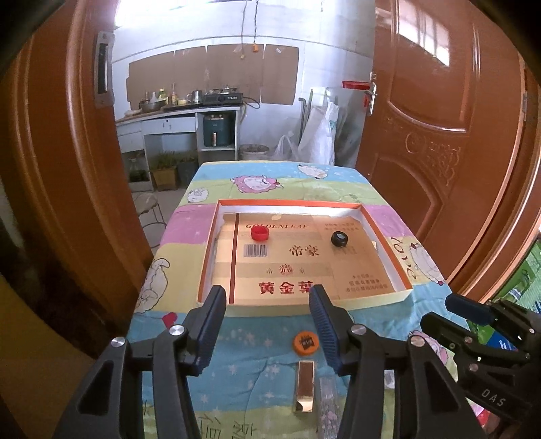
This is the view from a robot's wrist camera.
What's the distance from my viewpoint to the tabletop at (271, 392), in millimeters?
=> 175
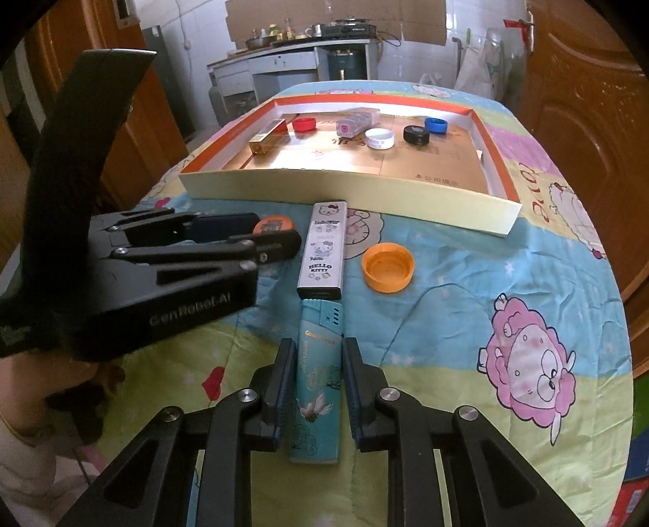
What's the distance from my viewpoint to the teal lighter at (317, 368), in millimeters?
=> 109
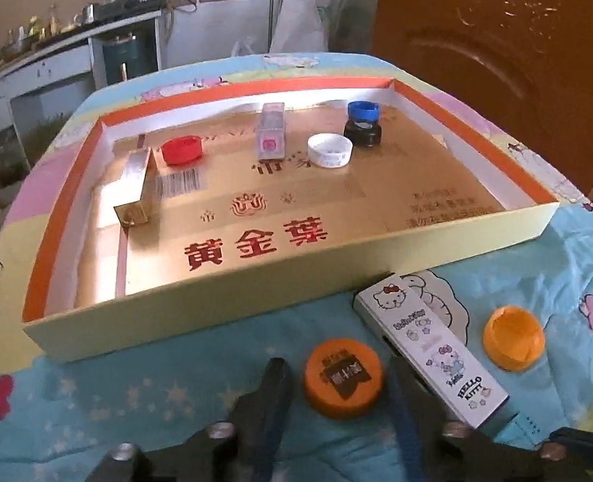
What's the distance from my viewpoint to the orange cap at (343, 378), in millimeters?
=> 111
